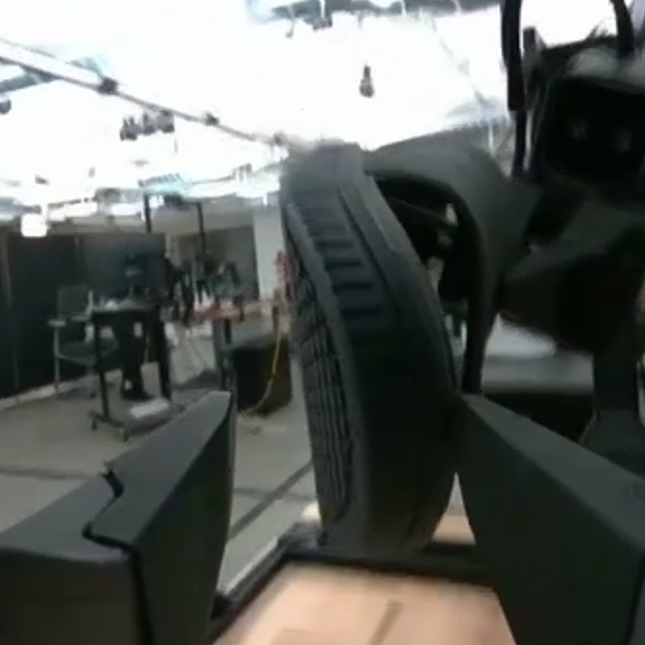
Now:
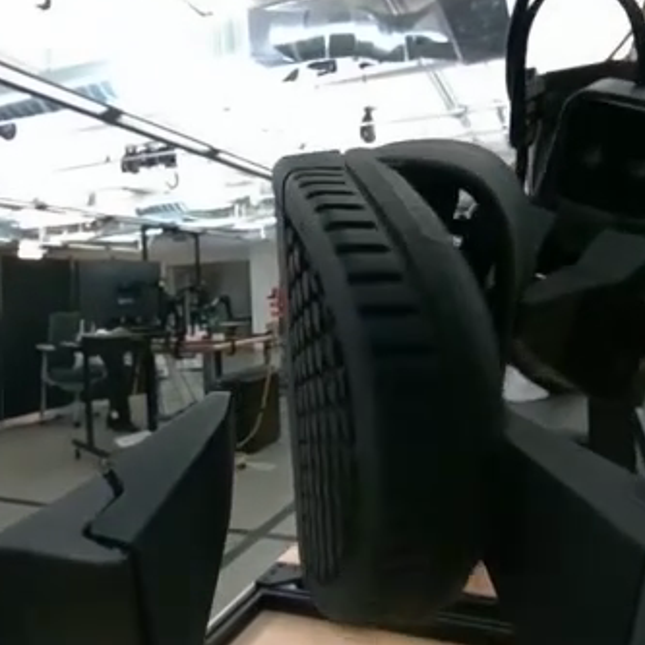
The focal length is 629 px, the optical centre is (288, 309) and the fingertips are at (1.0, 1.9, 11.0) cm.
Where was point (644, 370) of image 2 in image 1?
[642, 324]
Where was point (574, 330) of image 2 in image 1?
[562, 297]
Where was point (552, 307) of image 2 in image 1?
[533, 282]
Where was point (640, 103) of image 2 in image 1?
[618, 84]
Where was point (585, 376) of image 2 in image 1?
[577, 337]
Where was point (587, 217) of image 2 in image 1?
[573, 190]
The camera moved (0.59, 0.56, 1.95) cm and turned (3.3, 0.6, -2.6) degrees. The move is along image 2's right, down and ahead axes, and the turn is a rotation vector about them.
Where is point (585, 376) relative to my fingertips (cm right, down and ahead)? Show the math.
Match in image 1: (577, 337)
Lens distortion: small, but the point shifts too little to triangulate reliably
Depth: about 21.1 cm
Right of the camera = (x - centre x) * depth / focal length = (585 - 288) * 21.1 / 629 = 10.0 cm
Down from the camera = (y - centre y) * depth / focal length = (376 - 309) * 21.1 / 629 = 2.2 cm
Offset = (right, down, depth) - fingertips = (10.0, 2.2, 21.1) - (1.0, 1.9, 11.0) = (9.0, 0.3, 10.1) cm
Between the fingers? no
